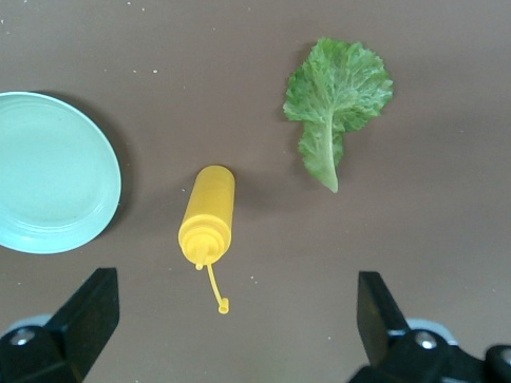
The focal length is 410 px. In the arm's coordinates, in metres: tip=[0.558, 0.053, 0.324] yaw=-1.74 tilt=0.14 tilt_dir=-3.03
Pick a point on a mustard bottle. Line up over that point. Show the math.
Mustard bottle: pixel (208, 216)
Spot straight below the gripper: (245, 114)
Offset right in the picture ~ -0.034 m
Offset up in the picture ~ -0.065 m
Picture right, in the arm's axes = (cos(yaw), sin(yaw)) = (cos(-1.74), sin(-1.74)) = (-0.168, -0.986)
Picture up, in the arm's axes = (-sin(yaw), cos(yaw)) = (0.986, -0.168)
Move = offset right * picture right + offset up * picture up = -0.034 * (-0.168, -0.986) + (-0.065) * (0.986, -0.168) = (-0.058, 0.044) m
Goal = tip + move = (0.558, 0.053) + (-0.058, 0.044) = (0.500, 0.097) m
Distance to move = sqrt((-0.058)**2 + 0.044**2) = 0.073 m
Lined up before moving (within 0.02 m)? 0.073 >= 0.02, so no
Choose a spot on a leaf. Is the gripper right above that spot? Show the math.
Leaf: pixel (340, 90)
Spot straight below the gripper: (245, 114)
Offset right in the picture ~ 0.108 m
Offset up in the picture ~ 0.029 m
Picture right, in the arm's axes = (cos(yaw), sin(yaw)) = (cos(-1.74), sin(-1.74)) = (-0.168, -0.986)
Picture up, in the arm's axes = (-sin(yaw), cos(yaw)) = (0.986, -0.168)
Move = offset right * picture right + offset up * picture up = 0.108 * (-0.168, -0.986) + 0.029 * (0.986, -0.168) = (0.010, -0.111) m
Goal = tip + move = (0.558, 0.053) + (0.010, -0.111) = (0.568, -0.058) m
Distance to move = sqrt(0.010**2 + (-0.111)**2) = 0.111 m
Lined up (within 0.02 m)? 0.111 >= 0.02, so no
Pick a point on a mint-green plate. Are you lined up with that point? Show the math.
Mint-green plate: pixel (30, 171)
Spot straight below the gripper: (245, 114)
Offset right in the picture ~ -0.256 m
Offset up in the picture ~ -0.063 m
Picture right, in the arm's axes = (cos(yaw), sin(yaw)) = (cos(-1.74), sin(-1.74)) = (-0.168, -0.986)
Picture up, in the arm's axes = (-sin(yaw), cos(yaw)) = (0.986, -0.168)
Move = offset right * picture right + offset up * picture up = -0.256 * (-0.168, -0.986) + (-0.063) * (0.986, -0.168) = (-0.019, 0.263) m
Goal = tip + move = (0.558, 0.053) + (-0.019, 0.263) = (0.539, 0.316) m
Distance to move = sqrt((-0.019)**2 + 0.263**2) = 0.264 m
Lined up (within 0.02 m)? 0.264 >= 0.02, so no
